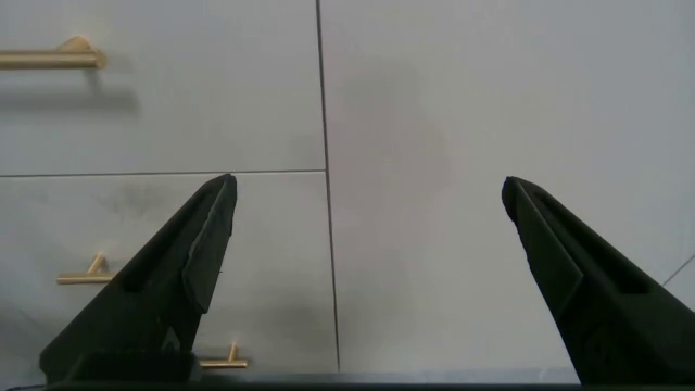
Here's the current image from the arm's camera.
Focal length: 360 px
Pixel <248, 251> is it farther from camera than pixel <83, 71>? yep
Where along the depth axis is pixel <319, 279>, counting from the camera? About 0.426 meters from the camera.
Camera distance of pixel <406, 286>? Around 0.447 meters.
